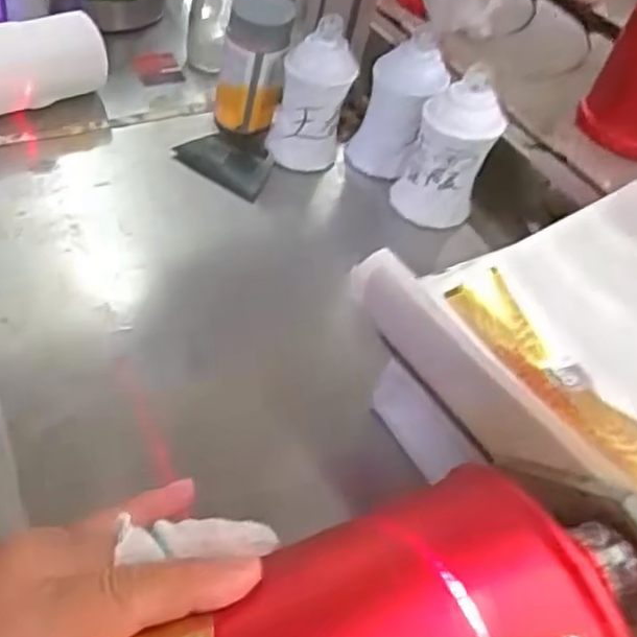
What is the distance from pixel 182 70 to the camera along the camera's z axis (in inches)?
26.02

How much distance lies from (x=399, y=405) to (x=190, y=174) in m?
0.26

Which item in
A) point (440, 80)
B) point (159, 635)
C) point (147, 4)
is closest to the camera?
point (159, 635)

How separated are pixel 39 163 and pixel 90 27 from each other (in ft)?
0.45

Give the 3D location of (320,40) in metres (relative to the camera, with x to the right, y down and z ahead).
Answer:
(-0.001, -0.208, 0.527)

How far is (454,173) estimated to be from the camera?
21.45 inches

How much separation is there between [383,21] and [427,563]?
1.840 ft

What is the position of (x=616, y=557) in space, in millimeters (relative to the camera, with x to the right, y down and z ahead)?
(96, 80, 283)

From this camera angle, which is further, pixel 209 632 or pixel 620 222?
pixel 620 222

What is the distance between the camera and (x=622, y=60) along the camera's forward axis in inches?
23.57

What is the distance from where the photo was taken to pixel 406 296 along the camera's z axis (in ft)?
1.14

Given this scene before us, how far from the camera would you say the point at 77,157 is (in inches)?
21.63

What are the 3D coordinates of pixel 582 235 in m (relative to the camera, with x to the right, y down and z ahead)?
(0.155, -0.054, 0.490)

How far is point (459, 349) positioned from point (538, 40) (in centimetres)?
51.5

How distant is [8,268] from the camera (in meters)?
0.46

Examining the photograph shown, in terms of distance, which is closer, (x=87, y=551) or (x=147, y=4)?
(x=87, y=551)

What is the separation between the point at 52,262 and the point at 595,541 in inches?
13.84

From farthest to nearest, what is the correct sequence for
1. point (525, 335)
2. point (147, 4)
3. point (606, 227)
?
1. point (147, 4)
2. point (606, 227)
3. point (525, 335)

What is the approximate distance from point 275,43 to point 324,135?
0.08 m

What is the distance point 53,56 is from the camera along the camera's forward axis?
566 millimetres

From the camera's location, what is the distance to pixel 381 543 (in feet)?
0.85

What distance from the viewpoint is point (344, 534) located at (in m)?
0.26

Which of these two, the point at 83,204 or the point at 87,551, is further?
the point at 83,204
